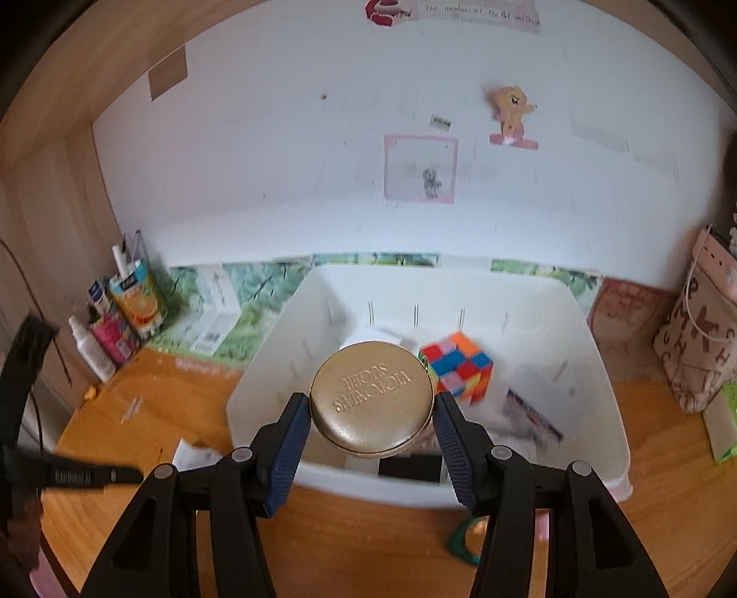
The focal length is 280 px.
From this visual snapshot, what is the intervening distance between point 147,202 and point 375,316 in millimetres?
417

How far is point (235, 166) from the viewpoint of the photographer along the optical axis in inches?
10.77

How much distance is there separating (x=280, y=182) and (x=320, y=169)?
0.052 metres

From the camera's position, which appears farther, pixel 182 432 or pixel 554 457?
pixel 182 432

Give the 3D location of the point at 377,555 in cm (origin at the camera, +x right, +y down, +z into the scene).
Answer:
(0.3, 18.8, 17.5)

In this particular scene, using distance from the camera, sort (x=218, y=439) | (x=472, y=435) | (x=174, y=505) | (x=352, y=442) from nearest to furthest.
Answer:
1. (x=174, y=505)
2. (x=472, y=435)
3. (x=352, y=442)
4. (x=218, y=439)

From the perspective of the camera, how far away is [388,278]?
0.336 metres

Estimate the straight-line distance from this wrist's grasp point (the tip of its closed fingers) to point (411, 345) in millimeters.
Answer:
225

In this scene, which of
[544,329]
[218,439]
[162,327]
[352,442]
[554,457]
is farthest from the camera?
[162,327]

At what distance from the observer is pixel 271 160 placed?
0.266 meters

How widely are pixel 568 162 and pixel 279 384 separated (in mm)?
372

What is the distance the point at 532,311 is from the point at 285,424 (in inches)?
12.77

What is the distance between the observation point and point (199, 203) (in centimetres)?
31.3

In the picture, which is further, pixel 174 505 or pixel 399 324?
pixel 399 324

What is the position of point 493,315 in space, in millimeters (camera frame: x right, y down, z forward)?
(151, -13, 336)

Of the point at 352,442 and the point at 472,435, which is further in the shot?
the point at 352,442

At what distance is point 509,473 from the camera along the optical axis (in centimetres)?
6.3

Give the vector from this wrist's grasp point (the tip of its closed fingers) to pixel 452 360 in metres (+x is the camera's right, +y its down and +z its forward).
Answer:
(0.072, -0.004, 0.124)

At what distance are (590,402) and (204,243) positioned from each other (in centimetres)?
51.0

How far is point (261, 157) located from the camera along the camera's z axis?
26.4cm

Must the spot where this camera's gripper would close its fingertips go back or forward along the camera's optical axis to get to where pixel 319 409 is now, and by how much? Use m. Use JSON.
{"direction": "back", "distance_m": 0.020}

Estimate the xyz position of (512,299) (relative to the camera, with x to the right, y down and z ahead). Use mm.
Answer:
(168, -31, 314)

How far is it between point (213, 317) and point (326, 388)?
1.361 ft

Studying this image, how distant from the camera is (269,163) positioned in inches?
10.58

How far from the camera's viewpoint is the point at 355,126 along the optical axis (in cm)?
23.1

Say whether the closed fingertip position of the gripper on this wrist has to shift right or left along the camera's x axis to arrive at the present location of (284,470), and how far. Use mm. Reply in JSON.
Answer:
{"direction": "left", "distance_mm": 28}

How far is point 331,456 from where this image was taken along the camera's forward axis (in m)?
0.237
